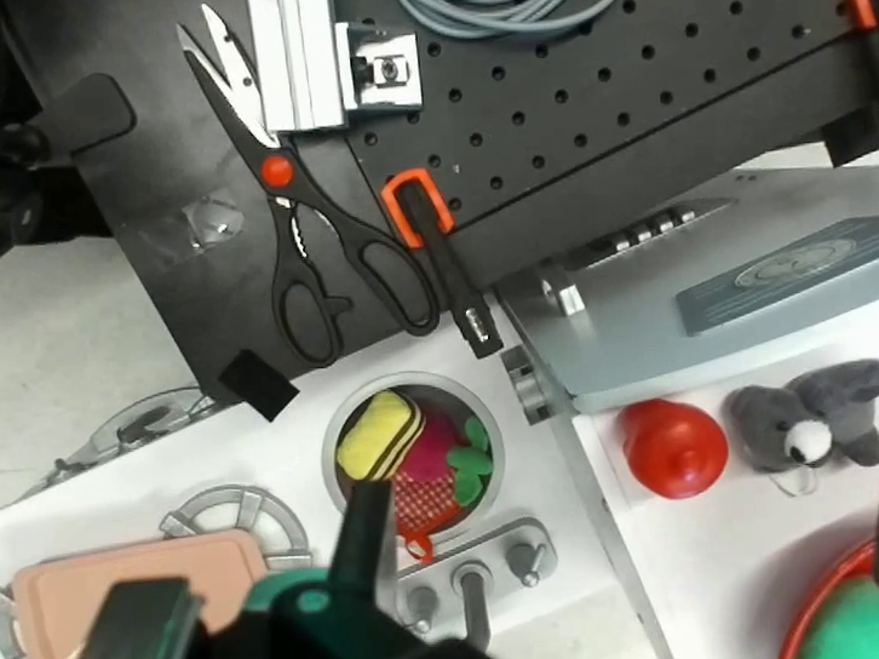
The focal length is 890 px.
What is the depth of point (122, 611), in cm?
11.0
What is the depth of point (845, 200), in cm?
51.4
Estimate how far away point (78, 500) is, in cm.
79.8
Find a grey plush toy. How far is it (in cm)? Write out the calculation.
Location: (802, 420)
Endpoints: (735, 421), (874, 412)
Size in pixels = √((874 − 735)² + (421 − 412)²) = 139 px
Physical size ≈ 5.8 cm
Depth = focal length × physical size / size in pixels = 890 × 5.8 / 139 = 37.1 cm
